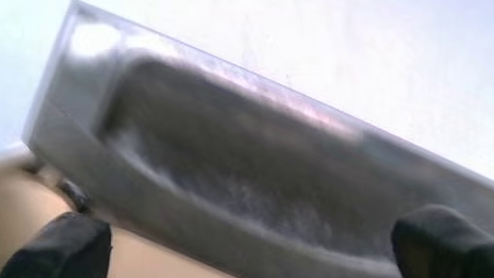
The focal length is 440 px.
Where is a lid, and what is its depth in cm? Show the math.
Position in the image: (279, 191)
Edge pixels: (224, 270), (303, 94)
Apparent size = √((303 − 224)² + (270 − 94)²) = 193 px
Physical size ≈ 17.1 cm
Depth = focal length × physical size / apparent size = 440 × 17.1 / 193 = 39.0 cm
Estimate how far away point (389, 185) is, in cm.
37.7
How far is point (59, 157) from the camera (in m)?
0.380
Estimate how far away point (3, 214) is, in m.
0.357
